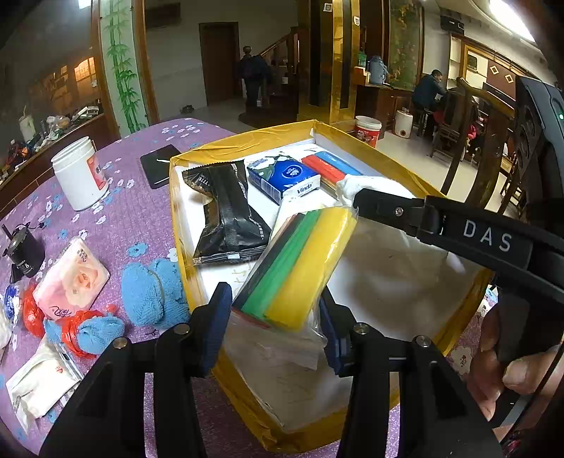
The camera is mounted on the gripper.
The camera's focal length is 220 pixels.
The distance between the lens and the yellow box seen at (x=243, y=144) is 286 mm.
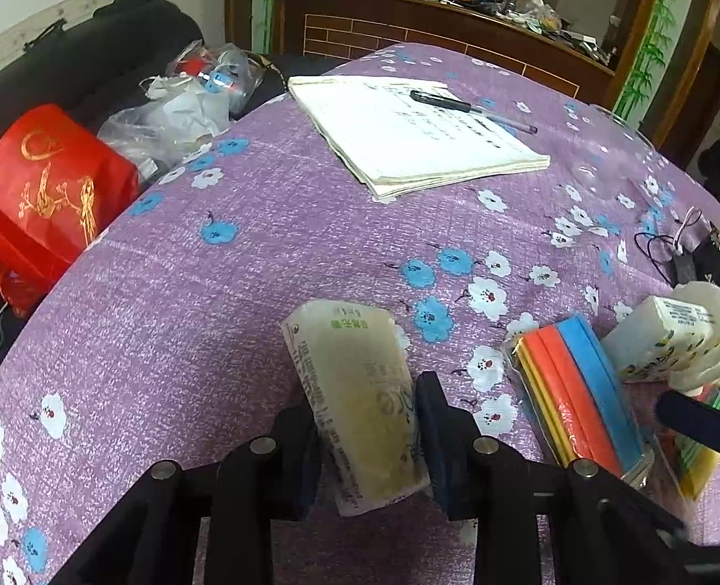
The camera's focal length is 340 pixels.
The distance between the lens and the beige tissue pack seen at (x=344, y=352) is 101 mm.
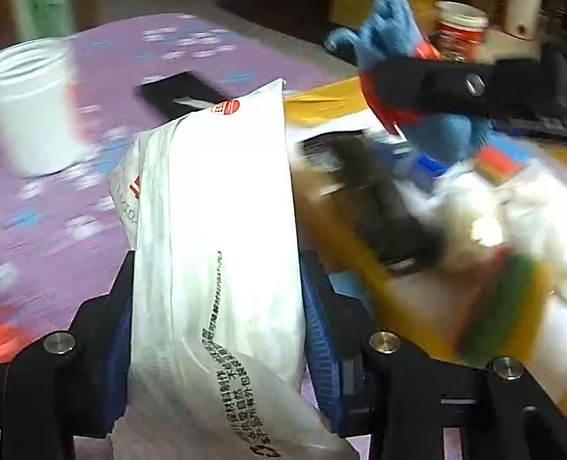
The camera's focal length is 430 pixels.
The distance between the lens and the white plastic pouch seen at (x=218, y=252) is 102 mm.
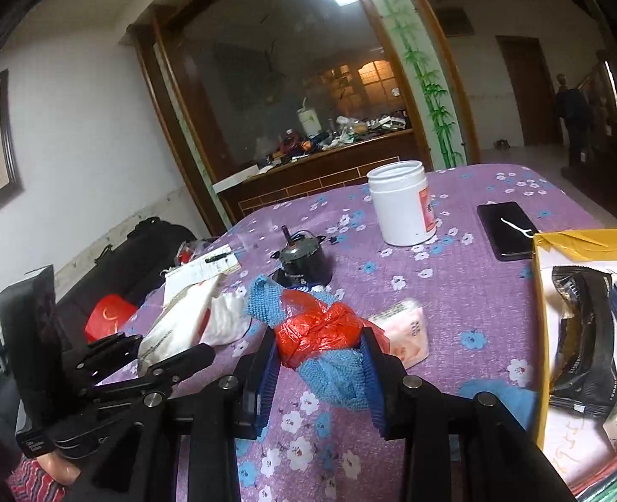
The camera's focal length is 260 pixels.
The distance between the lens and the blue knitted cloth seen at (x=332, y=381) is 93 mm.
